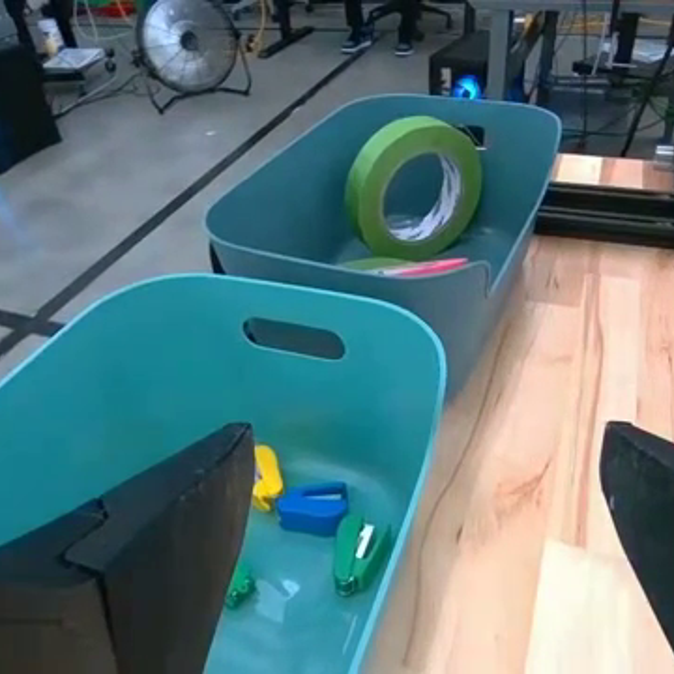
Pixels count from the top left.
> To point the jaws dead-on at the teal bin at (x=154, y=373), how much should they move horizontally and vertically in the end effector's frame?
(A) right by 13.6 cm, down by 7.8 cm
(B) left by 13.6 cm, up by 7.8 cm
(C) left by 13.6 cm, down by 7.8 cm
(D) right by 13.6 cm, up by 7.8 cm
(C)
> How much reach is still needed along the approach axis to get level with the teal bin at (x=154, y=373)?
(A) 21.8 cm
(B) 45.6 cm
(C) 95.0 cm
(A)
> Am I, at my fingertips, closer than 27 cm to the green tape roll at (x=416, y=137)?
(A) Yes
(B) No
(B)
